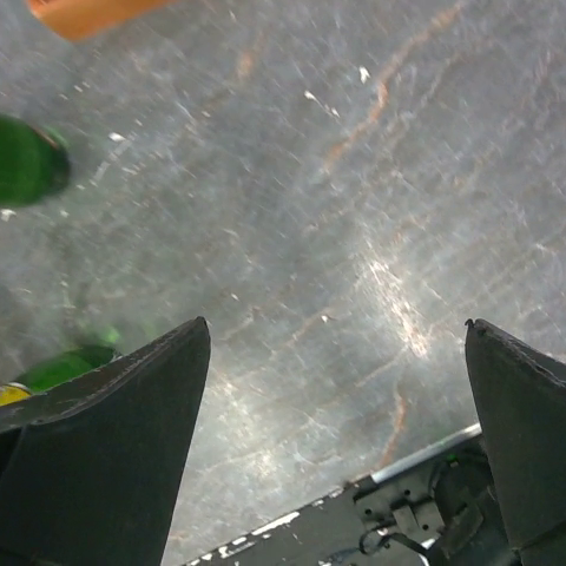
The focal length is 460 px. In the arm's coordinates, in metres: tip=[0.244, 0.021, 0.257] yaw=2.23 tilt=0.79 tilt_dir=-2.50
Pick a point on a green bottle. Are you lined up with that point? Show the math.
Green bottle: at (15, 162)
Spot straight below the gripper: (332, 274)
Error right in the image ≈ -0.209 m
Error up in the image ≈ 0.081 m
Image right, in the arm's axes = (cos(yaw), sin(yaw)) = (cos(2.23), sin(2.23)) = (-0.612, 0.790)
Image up, in the arm's axes = (-sin(yaw), cos(yaw)) = (-0.790, -0.612)
Move = error right × image right + error up × image up = -0.209 × (-0.612, 0.790) + 0.081 × (-0.790, -0.612) = (0.064, -0.215) m
New position = tip + move = (0.244, 0.021) + (0.064, -0.215) = (0.308, -0.194) m
Length of the move = √(0.064² + (-0.215)²) = 0.224 m
Lined up (within 0.02 m)? 0.224 ≥ 0.02, so no
